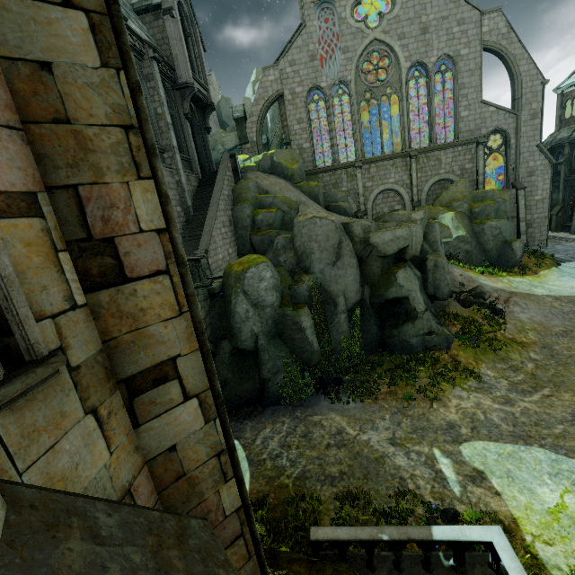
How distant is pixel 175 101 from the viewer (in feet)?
63.3

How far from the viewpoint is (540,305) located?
1817 centimetres

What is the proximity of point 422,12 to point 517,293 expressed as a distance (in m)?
23.8

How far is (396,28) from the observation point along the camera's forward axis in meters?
24.1

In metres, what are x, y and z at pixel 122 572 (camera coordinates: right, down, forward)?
(-0.80, 1.39, 1.40)

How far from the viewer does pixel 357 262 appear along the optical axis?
1497 cm

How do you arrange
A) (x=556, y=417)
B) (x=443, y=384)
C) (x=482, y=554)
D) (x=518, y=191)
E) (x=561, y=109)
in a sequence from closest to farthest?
(x=482, y=554), (x=556, y=417), (x=443, y=384), (x=518, y=191), (x=561, y=109)

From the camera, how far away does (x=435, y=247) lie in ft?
59.4

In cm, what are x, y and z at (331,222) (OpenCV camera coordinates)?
(224, -328, 1446)

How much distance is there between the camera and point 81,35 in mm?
2342

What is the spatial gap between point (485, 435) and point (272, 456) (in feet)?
25.2

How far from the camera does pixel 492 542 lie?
5379 millimetres

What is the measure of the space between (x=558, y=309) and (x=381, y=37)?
82.3 feet

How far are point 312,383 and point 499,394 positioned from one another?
7940mm

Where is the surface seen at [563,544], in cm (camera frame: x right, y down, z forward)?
(649, 603, 675)

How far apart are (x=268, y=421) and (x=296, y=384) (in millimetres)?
2058

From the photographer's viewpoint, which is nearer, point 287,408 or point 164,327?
point 164,327

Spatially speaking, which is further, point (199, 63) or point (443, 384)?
point (199, 63)

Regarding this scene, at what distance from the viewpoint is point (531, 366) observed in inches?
539

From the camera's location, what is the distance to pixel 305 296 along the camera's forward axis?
14.1 meters

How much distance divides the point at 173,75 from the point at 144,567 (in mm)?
23952

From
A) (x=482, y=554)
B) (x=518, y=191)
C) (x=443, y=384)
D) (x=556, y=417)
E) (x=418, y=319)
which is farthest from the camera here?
(x=518, y=191)

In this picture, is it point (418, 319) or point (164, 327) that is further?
point (418, 319)
